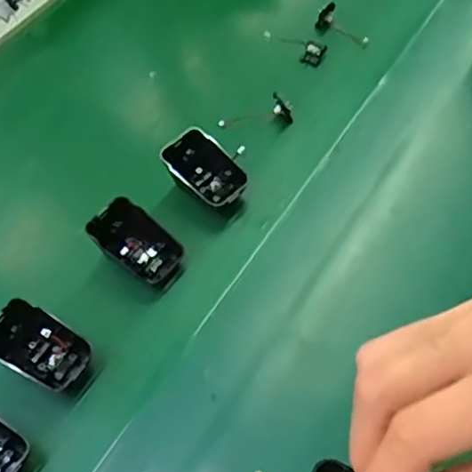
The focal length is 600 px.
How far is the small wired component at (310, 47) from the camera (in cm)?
58.8
